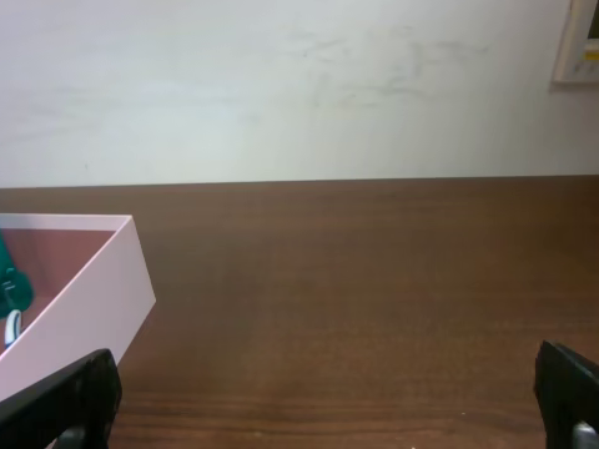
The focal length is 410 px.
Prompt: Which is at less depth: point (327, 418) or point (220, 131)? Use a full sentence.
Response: In the comparison between point (327, 418) and point (220, 131), the closer to the camera is point (327, 418).

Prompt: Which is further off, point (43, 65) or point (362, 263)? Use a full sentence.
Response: Of point (43, 65) and point (362, 263), the more distant from the viewpoint is point (43, 65).

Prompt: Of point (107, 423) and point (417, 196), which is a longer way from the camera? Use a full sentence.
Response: Of point (107, 423) and point (417, 196), the camera is farther from point (417, 196).

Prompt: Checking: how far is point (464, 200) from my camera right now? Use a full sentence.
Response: The distance from the camera to point (464, 200) comes out to 55.1 cm.

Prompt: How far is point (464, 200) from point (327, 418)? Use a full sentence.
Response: As the crow flies, point (464, 200) to point (327, 418) is 38.6 cm.

